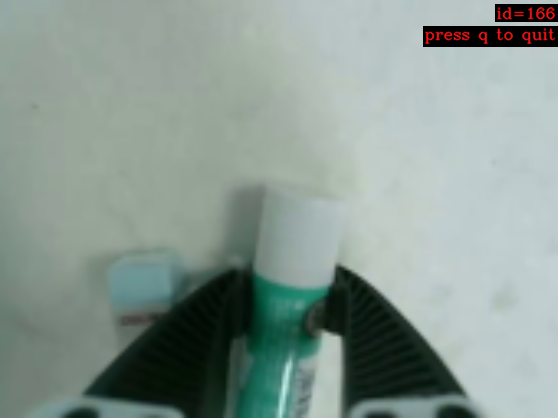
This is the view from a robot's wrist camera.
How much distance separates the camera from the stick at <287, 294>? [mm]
Around 117 mm
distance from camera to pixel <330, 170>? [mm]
Around 138 mm
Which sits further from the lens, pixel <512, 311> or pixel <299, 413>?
Pixel <512, 311>
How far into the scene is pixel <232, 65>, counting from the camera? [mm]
Around 132 mm
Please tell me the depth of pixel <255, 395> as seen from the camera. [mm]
Around 123 mm
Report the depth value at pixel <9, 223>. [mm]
Around 139 mm
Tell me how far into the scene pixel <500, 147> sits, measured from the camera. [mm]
Around 136 mm
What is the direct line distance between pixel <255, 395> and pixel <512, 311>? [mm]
Around 87 mm
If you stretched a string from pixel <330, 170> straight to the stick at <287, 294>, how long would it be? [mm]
Around 42 mm
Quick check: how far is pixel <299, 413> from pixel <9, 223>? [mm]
Around 102 mm
